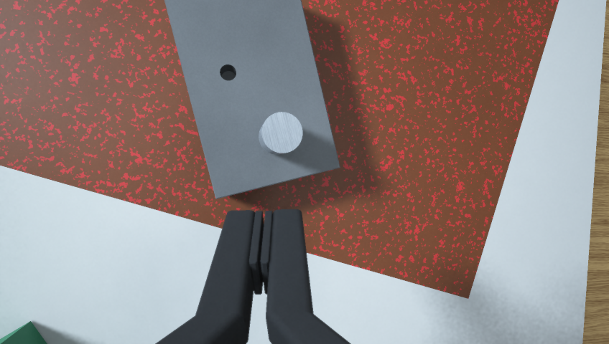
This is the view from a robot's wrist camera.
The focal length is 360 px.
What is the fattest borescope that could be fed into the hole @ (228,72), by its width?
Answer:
0.8cm
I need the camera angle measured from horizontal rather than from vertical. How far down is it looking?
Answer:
80 degrees
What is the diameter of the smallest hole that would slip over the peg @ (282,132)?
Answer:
1.8cm
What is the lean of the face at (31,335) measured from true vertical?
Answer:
0 degrees
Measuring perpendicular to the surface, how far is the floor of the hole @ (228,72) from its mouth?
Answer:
1.3cm
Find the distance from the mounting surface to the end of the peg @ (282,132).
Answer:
2.5cm
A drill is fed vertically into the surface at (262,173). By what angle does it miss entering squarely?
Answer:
0 degrees
